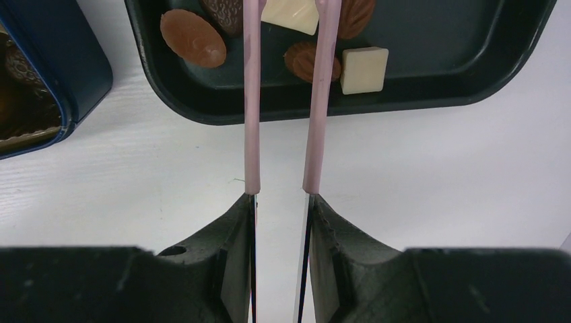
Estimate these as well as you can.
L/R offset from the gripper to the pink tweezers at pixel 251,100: 0.011 m to the left.
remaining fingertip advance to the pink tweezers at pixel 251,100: 0.009 m.
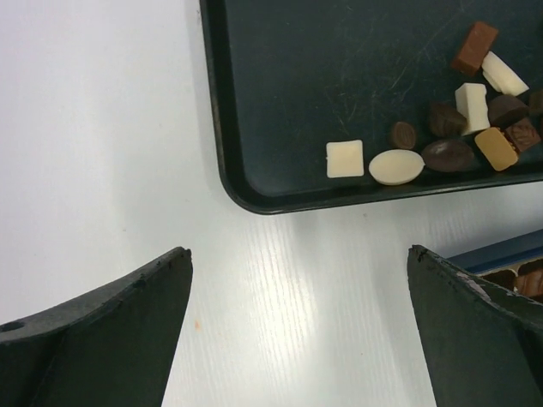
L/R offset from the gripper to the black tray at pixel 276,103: 0.019 m to the left.
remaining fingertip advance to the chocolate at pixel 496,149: 0.123 m.
